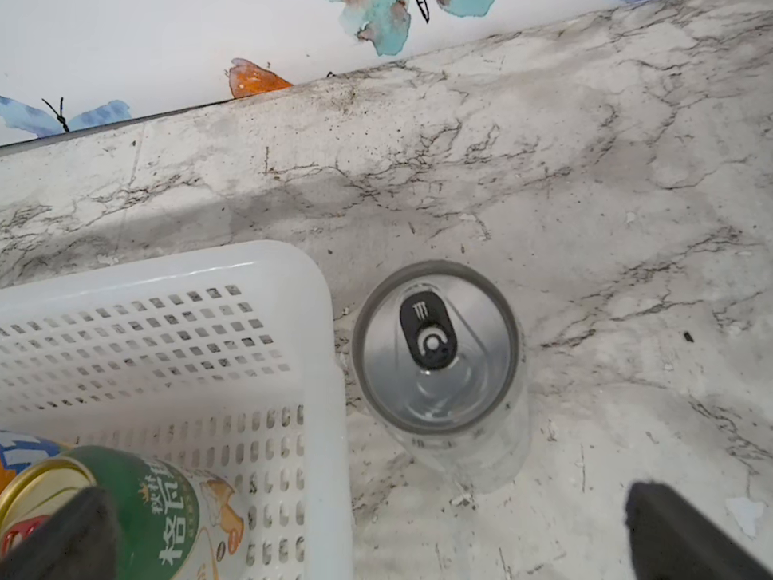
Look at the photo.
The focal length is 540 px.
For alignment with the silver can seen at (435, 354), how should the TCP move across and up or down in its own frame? The gripper should go 2.3 centimetres to the right and 2.3 centimetres down.
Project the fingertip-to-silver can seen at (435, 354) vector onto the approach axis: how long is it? 7.0 centimetres in the pointing direction.
